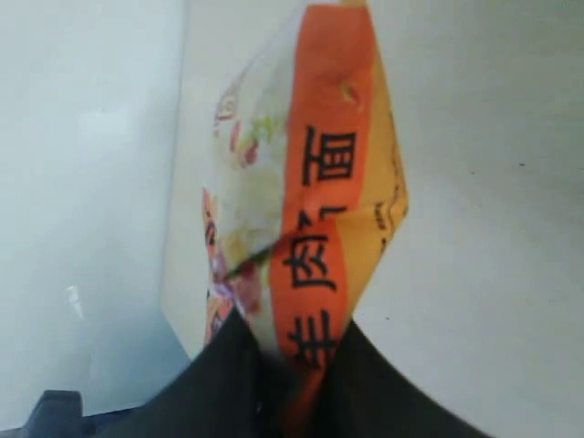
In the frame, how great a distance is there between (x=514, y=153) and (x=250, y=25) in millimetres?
360

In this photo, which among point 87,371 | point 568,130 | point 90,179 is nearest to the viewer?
point 568,130

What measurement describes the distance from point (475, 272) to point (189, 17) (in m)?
0.610

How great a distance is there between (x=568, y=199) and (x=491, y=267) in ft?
0.171

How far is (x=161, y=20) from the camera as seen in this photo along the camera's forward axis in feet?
2.226

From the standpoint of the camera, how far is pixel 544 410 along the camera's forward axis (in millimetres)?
211

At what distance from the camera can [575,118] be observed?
0.204 meters

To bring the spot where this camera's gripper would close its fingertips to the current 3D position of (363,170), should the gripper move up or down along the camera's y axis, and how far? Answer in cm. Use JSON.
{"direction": "up", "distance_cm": 3.7}

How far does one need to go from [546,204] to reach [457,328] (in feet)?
0.277

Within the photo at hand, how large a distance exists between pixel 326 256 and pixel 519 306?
0.604ft

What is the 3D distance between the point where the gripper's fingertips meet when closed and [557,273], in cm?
15.2

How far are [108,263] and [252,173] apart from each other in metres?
0.733

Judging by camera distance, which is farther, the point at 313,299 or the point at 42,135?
the point at 42,135

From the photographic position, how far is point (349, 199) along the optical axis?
0.265 feet

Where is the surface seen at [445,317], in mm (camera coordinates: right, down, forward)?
(89, 68, 260)

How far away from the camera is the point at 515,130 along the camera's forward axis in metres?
0.229

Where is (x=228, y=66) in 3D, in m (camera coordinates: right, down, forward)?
(-0.076, -0.164, 0.555)

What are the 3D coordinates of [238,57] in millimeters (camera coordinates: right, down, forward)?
(-60, -167, 528)

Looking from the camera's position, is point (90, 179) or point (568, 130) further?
point (90, 179)

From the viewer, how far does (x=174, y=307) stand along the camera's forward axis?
0.702m

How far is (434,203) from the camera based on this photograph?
27.0 centimetres

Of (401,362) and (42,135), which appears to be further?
(42,135)

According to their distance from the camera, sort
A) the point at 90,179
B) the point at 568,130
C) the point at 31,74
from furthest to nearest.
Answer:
the point at 90,179 → the point at 31,74 → the point at 568,130

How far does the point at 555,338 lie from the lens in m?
0.208

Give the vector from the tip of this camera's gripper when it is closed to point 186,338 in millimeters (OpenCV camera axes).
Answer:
(-147, 167, 525)

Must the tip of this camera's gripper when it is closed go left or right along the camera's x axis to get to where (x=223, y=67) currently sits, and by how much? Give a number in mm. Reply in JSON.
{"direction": "left", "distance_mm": 84}

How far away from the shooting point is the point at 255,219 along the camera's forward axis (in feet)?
0.274
